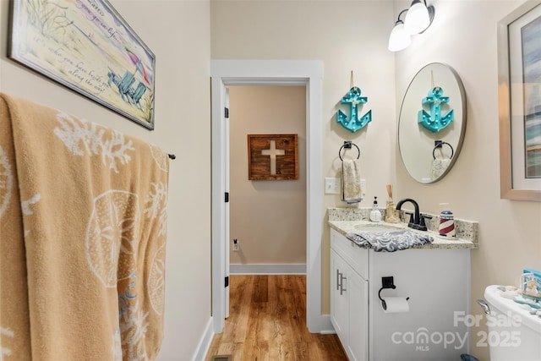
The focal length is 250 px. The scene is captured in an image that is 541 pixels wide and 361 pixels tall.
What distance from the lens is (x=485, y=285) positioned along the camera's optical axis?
1163 millimetres

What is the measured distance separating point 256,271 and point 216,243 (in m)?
1.37

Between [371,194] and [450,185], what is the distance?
60 centimetres

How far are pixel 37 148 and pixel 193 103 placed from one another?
1.23 m

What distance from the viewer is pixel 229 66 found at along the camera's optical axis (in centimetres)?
193

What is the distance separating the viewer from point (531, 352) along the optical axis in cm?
76

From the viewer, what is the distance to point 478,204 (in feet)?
3.94

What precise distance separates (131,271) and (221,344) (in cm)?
149

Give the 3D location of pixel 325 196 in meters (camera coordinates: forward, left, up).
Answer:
(1.93, -0.43, -0.13)

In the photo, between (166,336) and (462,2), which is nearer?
(166,336)

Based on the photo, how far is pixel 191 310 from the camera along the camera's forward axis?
1432mm

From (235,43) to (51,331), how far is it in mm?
2029

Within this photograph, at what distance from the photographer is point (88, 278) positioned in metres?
0.47

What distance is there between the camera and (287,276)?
3053mm

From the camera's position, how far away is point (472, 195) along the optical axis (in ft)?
4.07

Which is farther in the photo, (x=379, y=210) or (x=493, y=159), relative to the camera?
(x=379, y=210)

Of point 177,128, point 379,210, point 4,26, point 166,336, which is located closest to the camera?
point 4,26

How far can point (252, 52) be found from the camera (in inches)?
76.4

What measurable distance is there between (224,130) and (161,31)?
3.29 feet

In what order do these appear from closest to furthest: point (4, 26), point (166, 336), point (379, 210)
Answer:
point (4, 26) < point (166, 336) < point (379, 210)

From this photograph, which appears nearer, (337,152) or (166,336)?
(166,336)

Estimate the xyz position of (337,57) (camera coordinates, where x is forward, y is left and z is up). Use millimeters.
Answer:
(1938, -524, 963)

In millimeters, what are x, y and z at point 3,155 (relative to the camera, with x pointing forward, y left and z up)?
(371, 399, 38)
